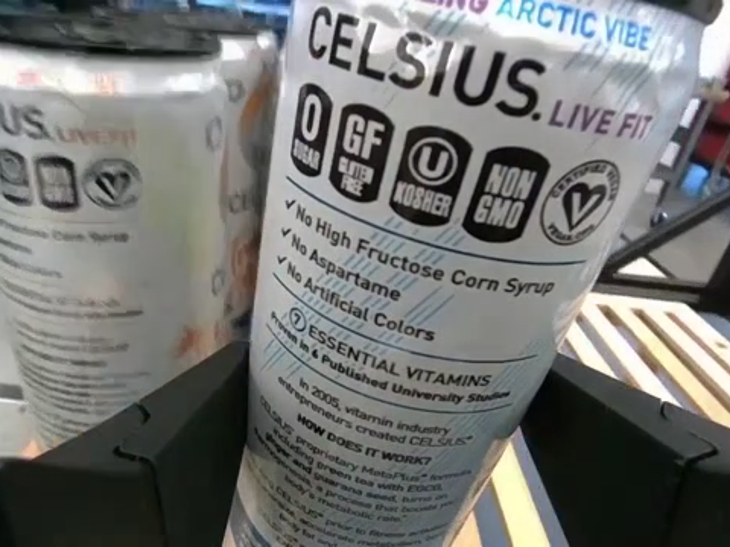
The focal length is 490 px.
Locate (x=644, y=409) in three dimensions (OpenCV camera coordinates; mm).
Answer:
(41, 20, 74)

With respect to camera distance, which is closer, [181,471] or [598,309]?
[181,471]

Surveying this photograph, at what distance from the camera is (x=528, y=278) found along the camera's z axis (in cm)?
6.5

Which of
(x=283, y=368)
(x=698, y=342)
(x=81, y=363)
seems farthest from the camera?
(x=698, y=342)

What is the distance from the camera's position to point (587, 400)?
0.079 m

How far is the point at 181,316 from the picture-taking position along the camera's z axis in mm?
122

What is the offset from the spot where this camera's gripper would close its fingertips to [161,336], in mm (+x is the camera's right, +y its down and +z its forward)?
(-55, -4, 10)

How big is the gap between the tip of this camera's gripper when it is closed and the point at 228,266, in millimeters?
55

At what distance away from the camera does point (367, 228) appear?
0.063 metres

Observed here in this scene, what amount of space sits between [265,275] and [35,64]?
0.060 m

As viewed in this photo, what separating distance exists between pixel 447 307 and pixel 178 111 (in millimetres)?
71

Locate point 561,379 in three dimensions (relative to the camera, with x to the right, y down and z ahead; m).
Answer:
(0.034, 0.018, 0.087)

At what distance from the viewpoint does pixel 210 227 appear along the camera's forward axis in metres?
0.121

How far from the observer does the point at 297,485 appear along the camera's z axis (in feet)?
0.282

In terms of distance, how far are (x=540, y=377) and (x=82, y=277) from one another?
0.312ft

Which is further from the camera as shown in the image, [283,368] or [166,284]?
[166,284]

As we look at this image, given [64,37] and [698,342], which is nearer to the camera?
[64,37]

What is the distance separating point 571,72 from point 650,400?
5.2cm

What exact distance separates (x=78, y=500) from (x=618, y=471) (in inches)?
2.75

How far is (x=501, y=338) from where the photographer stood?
0.070 meters

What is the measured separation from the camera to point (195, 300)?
4.88 inches

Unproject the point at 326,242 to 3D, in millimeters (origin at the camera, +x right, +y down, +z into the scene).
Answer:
(-5, -4, 67)

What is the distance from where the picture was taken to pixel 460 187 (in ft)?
0.193

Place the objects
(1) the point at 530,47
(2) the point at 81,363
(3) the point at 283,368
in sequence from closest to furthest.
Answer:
(1) the point at 530,47
(3) the point at 283,368
(2) the point at 81,363

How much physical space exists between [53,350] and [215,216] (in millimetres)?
50

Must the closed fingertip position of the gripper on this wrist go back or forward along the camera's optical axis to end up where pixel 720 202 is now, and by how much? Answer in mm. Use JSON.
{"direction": "forward", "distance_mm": 609}

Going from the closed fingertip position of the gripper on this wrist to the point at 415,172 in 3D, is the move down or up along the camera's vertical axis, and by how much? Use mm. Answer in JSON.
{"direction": "up", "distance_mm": 32}
